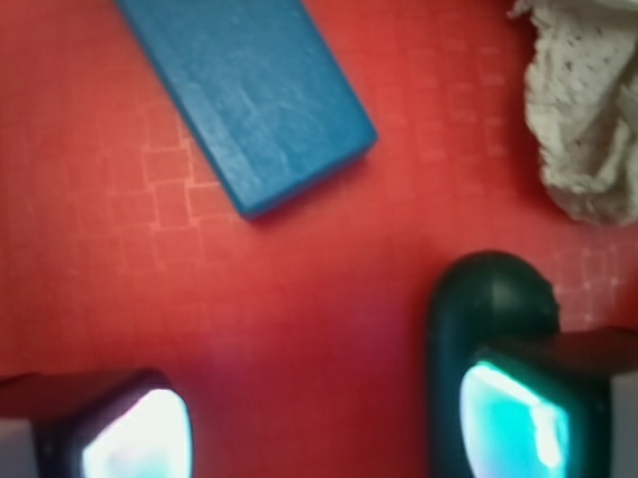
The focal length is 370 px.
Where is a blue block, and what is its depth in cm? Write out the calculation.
Location: (250, 90)
Edges: (178, 107), (314, 27)
Size in the image = √((314 − 178)² + (107 − 27)²) = 158 px
Actual size ≈ 2.8 cm
Distance = focal length × actual size / size in the image = 370 × 2.8 / 158 = 6.6 cm
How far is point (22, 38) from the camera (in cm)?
7.4
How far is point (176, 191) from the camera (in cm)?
7.9
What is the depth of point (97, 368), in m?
0.080
